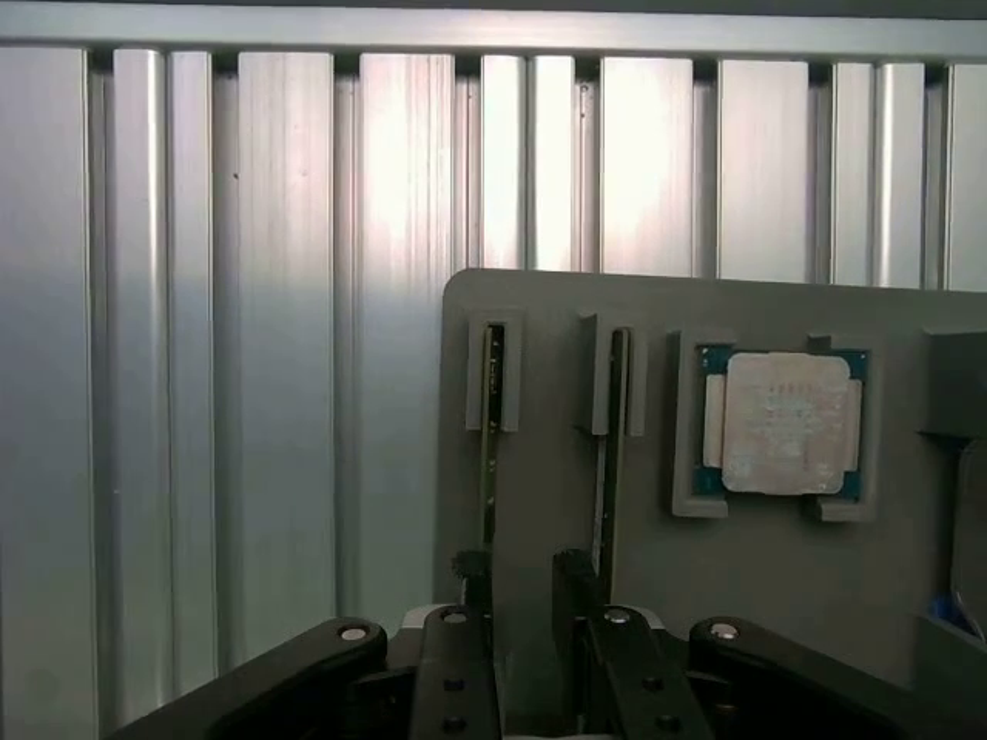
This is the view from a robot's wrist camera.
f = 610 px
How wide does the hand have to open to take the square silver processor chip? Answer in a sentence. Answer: My estimate is 4.0 cm.
